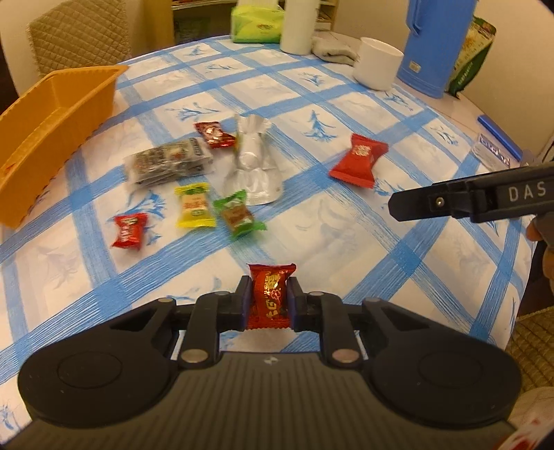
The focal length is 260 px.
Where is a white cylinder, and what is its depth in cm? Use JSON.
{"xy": [299, 25], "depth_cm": 41.3}
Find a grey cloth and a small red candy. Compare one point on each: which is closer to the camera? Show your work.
Grey cloth: pixel (334, 50), depth ≈ 44.2 cm
Small red candy: pixel (270, 297), depth ≈ 13.4 cm
Compare the depths: 13.4 < 44.2
Answer: small red candy
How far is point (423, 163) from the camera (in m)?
0.296
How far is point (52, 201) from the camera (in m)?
0.207
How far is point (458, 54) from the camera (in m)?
0.372
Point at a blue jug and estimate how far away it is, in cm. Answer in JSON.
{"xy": [436, 45], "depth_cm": 36.7}
